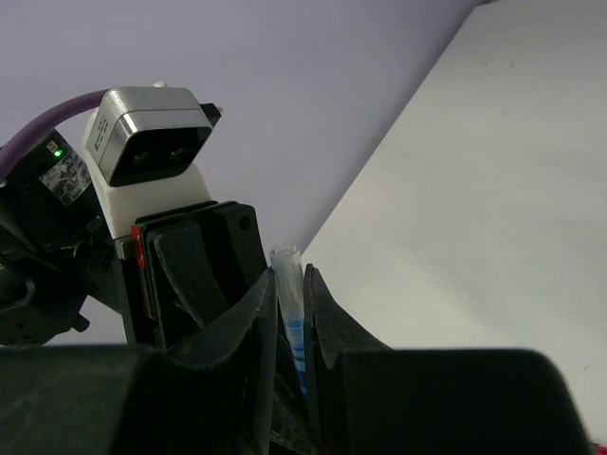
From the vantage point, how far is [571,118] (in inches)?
15.59

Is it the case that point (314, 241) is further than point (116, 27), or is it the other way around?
point (314, 241)

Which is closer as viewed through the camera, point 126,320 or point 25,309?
point 126,320

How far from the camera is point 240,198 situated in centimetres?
65.7

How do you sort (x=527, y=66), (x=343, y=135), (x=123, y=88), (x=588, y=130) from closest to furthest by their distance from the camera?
(x=123, y=88), (x=588, y=130), (x=527, y=66), (x=343, y=135)

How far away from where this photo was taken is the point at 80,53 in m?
0.505

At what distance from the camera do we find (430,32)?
0.660 metres

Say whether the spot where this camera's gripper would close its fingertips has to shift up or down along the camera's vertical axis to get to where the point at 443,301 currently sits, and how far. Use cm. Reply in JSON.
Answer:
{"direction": "down", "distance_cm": 6.0}

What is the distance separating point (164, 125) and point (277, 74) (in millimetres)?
499

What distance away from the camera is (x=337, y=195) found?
715mm

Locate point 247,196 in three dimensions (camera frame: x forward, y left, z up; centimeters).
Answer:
(66.0, 10.3, 5.9)

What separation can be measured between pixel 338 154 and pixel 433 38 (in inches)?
10.53

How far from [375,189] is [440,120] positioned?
142 mm

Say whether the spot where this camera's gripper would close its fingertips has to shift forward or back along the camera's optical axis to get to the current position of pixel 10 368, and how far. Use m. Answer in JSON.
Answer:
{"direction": "back", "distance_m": 0.116}

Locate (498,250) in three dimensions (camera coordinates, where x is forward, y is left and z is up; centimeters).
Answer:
(38.9, -20.1, -2.1)

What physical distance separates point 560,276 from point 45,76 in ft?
2.124

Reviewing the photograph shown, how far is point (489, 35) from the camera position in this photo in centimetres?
56.8

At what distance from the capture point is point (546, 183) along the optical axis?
382 mm

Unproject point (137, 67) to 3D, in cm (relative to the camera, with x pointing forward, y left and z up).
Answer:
(53.6, 24.1, 23.4)

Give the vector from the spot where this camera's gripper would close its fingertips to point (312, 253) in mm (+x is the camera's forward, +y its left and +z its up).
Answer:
(522, -18, -22)

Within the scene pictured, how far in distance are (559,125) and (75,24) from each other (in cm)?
60.9

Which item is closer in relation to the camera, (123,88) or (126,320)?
(123,88)

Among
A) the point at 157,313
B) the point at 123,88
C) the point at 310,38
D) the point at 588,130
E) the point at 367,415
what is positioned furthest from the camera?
the point at 310,38

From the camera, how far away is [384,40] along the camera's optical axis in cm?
64.0

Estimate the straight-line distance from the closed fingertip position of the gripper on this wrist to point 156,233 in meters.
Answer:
0.065

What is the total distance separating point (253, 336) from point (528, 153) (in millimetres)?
437

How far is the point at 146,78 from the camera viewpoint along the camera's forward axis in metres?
0.543
